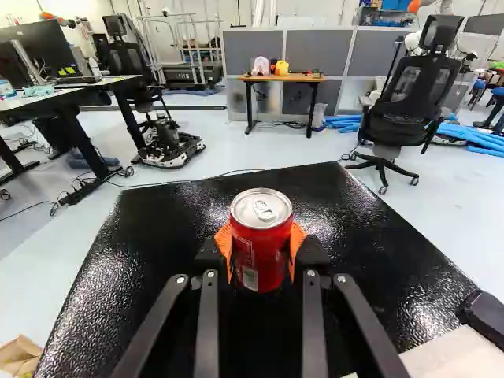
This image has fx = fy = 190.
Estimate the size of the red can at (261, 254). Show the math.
True size ≈ 11.0 cm
Edges: (261, 188), (261, 292)
Size in pixels = 292 − 188 = 104 px
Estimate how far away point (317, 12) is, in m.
5.123
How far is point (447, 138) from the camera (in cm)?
239.6
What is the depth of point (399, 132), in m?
1.472
